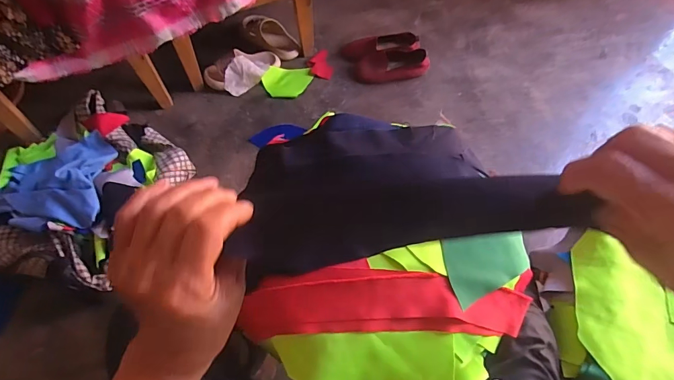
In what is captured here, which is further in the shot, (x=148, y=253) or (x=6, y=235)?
(x=6, y=235)

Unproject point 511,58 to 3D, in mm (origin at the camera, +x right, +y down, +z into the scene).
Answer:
(548, -413, 1234)

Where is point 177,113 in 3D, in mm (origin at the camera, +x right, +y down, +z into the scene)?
(-456, -218, 1088)

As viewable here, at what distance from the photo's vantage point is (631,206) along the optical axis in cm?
18.9

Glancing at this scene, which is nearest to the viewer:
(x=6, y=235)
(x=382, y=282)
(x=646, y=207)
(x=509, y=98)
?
(x=646, y=207)

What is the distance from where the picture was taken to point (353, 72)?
3.887 ft

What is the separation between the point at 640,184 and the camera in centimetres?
18.5

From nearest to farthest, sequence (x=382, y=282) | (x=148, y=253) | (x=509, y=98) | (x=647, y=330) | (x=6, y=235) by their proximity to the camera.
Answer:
(x=148, y=253) → (x=382, y=282) → (x=647, y=330) → (x=6, y=235) → (x=509, y=98)

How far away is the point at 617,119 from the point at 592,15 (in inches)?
17.17

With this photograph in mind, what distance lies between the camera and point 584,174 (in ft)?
0.683

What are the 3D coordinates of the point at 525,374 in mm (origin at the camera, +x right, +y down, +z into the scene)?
(234, 230, 479)

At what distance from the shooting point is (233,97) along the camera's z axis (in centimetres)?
112.2

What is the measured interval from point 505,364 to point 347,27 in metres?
1.048

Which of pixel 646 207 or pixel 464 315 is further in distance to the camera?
pixel 464 315

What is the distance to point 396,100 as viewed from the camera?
1152 mm

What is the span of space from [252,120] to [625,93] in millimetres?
1156

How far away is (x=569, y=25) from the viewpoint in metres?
1.345

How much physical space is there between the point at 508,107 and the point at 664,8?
32.57 inches

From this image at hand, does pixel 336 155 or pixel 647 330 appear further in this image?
pixel 647 330

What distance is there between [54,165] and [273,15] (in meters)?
0.777

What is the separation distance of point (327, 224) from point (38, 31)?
29.68 inches

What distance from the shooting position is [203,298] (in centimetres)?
21.5

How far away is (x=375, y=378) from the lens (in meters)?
0.399
